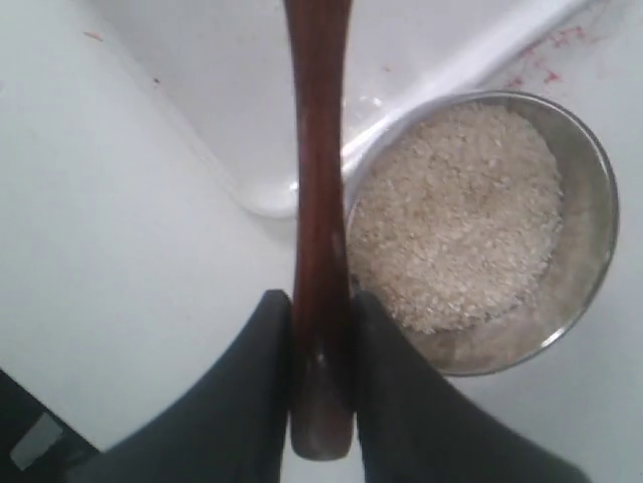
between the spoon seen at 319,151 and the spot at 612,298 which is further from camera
spot at 612,298

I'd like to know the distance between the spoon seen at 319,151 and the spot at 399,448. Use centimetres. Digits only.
5.9

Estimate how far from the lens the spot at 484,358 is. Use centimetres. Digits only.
26.3

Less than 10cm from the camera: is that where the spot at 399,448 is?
yes

